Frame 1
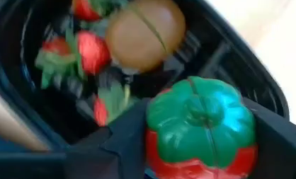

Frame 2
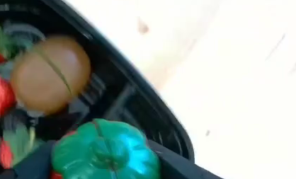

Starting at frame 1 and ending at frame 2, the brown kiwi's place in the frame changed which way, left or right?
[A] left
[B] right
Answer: [A]
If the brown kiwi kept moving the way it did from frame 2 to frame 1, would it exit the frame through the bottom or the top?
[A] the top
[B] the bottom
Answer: [A]
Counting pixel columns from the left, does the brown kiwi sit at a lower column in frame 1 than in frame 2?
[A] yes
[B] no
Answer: [B]
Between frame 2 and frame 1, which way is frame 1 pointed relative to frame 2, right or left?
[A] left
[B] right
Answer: [A]
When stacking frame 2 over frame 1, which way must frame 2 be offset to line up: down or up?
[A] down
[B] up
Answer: [B]
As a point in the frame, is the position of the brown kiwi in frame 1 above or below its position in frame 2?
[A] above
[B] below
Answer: [A]
